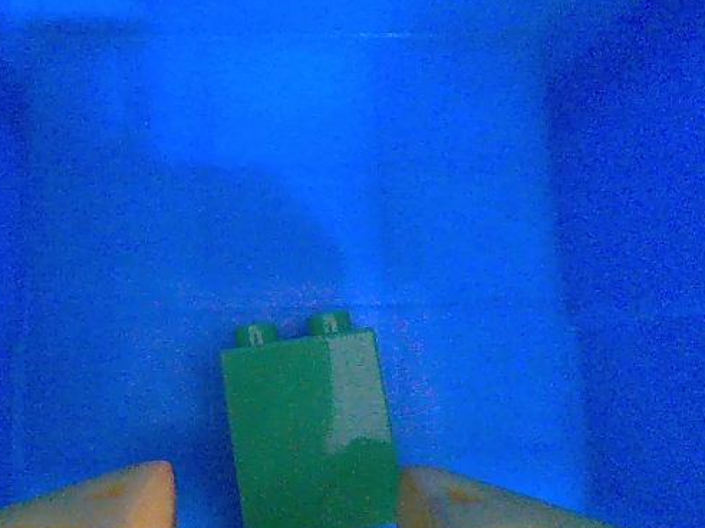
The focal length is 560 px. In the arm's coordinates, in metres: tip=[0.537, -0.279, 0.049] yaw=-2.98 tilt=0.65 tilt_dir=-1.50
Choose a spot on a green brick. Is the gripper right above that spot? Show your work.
Green brick: pixel (306, 441)
Spot straight below the gripper: (280, 481)
Offset right in the image ≈ 0.004 m
Offset up in the image ≈ 0.007 m
Image right, in the arm's axes = (cos(yaw), sin(yaw)) = (cos(-2.98), sin(-2.98)) = (-0.987, -0.161)
Image up, in the arm's axes = (-sin(yaw), cos(yaw)) = (0.161, -0.987)
Move = offset right · image right + offset up · image up = 0.004 · (-0.987, -0.161) + 0.007 · (0.161, -0.987) = (-0.003, -0.008) m
Goal = tip + move = (0.537, -0.279) + (-0.003, -0.008) = (0.534, -0.287) m
Distance to move = √((-0.003)² + (-0.008)²) = 0.009 m
Lined up (within 0.02 m)? 0.009 < 0.02, so yes
